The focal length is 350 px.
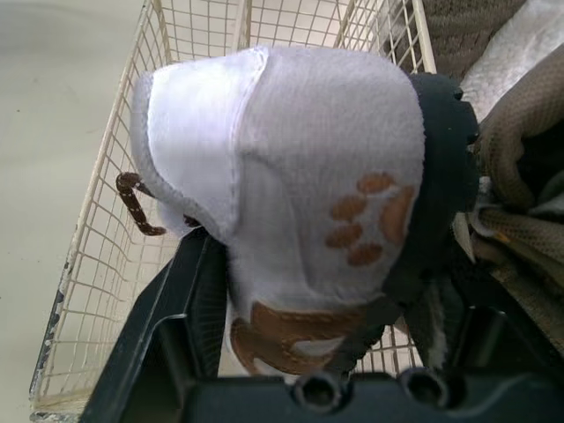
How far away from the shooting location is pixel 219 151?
6.2cm

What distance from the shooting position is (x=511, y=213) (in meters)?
0.081

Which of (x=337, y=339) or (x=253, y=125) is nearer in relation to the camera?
(x=253, y=125)

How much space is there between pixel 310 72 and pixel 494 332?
59 millimetres

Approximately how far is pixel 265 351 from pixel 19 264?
0.228 meters

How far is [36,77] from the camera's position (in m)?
0.299

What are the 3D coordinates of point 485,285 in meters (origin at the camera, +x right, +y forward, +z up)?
(0.040, 0.068, -0.015)

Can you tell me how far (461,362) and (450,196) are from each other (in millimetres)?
34

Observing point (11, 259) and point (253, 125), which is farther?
point (11, 259)

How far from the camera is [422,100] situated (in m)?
0.066

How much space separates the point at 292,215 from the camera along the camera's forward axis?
0.063 meters

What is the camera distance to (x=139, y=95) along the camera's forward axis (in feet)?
0.237

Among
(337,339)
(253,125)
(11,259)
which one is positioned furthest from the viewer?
(11,259)

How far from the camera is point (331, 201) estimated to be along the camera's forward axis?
62 mm

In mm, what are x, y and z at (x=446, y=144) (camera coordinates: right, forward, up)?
(30, 64, 12)

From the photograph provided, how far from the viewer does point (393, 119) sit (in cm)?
6.1

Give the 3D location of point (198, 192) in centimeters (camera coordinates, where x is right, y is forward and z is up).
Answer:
(-1.7, 6.7, 0.4)

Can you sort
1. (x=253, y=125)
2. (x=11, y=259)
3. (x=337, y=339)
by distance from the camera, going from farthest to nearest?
(x=11, y=259), (x=337, y=339), (x=253, y=125)

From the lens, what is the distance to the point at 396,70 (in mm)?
65

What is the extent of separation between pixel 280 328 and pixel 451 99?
61 millimetres

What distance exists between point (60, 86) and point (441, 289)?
345mm

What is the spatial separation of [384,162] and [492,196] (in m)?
0.042

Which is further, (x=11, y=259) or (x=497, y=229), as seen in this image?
(x=11, y=259)
